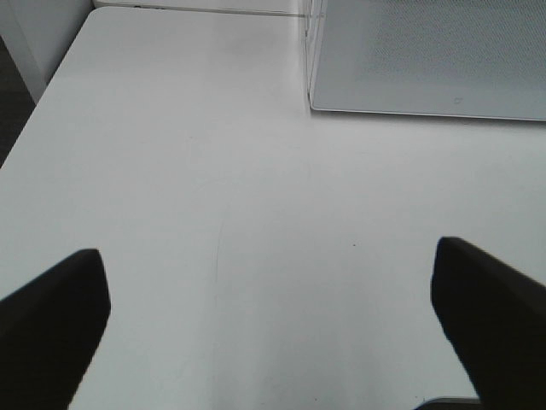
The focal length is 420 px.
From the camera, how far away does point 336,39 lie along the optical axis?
0.445m

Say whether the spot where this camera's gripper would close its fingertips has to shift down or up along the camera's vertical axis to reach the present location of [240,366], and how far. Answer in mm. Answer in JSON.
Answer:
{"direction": "down", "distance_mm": 113}

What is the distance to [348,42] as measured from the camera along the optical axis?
448mm

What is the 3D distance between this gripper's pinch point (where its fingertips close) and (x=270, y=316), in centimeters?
26.0

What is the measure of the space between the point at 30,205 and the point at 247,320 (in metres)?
0.255

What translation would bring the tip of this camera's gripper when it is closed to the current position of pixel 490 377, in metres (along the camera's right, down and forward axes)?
(0.050, 0.012, -0.023)

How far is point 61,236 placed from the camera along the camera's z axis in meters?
0.411

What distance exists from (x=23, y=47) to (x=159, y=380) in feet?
1.489

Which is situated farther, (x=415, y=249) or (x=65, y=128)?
(x=65, y=128)

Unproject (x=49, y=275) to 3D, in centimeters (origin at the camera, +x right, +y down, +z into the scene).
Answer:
(-5.2, 2.1, 10.0)

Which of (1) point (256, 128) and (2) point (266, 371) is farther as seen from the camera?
(1) point (256, 128)

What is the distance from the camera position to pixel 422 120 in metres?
0.541

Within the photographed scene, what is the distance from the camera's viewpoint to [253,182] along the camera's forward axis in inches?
18.29

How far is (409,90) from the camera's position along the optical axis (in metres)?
0.502

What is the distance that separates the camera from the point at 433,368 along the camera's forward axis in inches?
13.60

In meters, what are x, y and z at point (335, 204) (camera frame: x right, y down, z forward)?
(0.069, 0.019, 0.449)

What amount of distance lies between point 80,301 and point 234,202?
1.114ft

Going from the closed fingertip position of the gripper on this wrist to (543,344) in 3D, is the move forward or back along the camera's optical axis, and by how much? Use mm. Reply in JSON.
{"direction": "back", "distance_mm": 42}

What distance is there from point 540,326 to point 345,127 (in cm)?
46.1

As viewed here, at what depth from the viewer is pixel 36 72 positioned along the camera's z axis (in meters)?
0.569

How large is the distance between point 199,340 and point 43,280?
276 mm

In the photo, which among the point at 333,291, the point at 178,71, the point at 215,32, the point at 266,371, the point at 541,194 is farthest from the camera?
the point at 215,32

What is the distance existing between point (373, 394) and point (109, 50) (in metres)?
0.552

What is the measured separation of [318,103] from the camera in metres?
0.515

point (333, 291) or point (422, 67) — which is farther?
point (422, 67)

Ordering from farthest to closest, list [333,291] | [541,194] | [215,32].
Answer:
[215,32] → [541,194] → [333,291]

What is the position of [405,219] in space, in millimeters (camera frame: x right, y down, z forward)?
(140, 34, 440)
